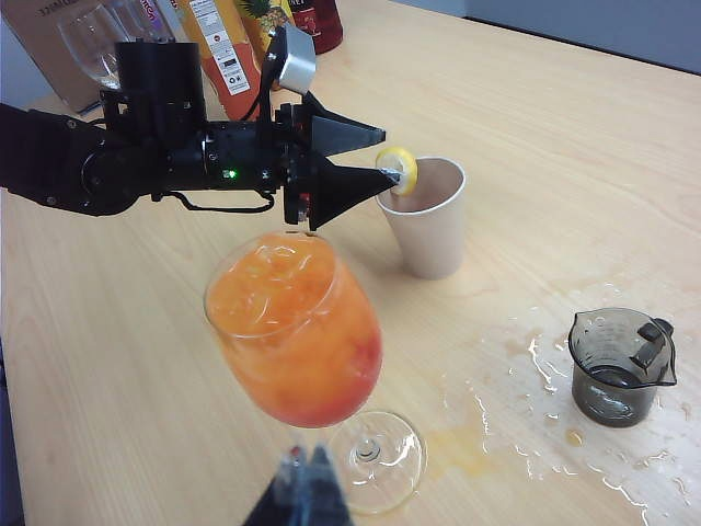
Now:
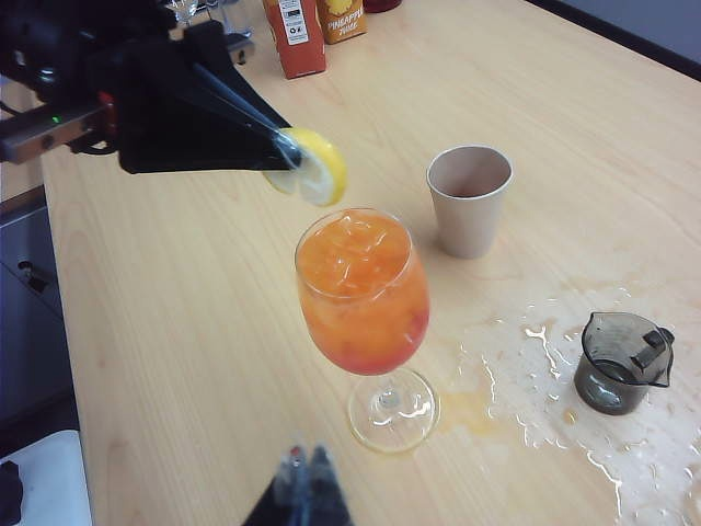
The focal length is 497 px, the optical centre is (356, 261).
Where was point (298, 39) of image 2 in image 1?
[239, 89]
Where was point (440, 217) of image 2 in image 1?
[400, 238]
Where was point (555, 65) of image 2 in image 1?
[500, 72]
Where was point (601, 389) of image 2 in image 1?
[606, 399]
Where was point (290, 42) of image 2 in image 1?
[232, 92]
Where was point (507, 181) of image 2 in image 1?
[461, 187]
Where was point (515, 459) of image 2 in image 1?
[521, 498]
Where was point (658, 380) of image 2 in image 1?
[664, 378]
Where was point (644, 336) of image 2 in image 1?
[639, 331]
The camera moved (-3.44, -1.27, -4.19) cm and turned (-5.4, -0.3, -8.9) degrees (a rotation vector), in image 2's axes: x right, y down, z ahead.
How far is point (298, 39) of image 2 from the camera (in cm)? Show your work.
Same point in image 1: (239, 89)
Lens distortion: small
With the camera's turn undone = (239, 89) rotated by (5.4, 0.3, 8.9) degrees = (270, 18)
Disparity in x = 270 - 298 = -28 px
Pixels from centre = 270 - 356 = -86 px
Depth = (focal length · move right - pixels from centre · move ahead) / disparity = (497 · (-3.44) - (-86) · (-4.19)) / (-28) = (-1709.68 - 360.34) / (-28) = -2070.02 / (-28) = 73.9 cm
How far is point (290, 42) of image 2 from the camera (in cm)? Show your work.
Same point in image 1: (232, 92)
Lens distortion: small
With the camera's turn undone = (232, 92) rotated by (5.4, 0.3, 8.9) degrees = (262, 20)
Disparity in x = 262 - 290 = -28 px
Pixels from centre = 262 - 356 = -94 px
Depth = (focal length · move right - pixels from centre · move ahead) / disparity = (497 · (-3.44) - (-94) · (-4.19)) / (-28) = (-1709.68 - 393.86) / (-28) = -2103.54 / (-28) = 75.1 cm
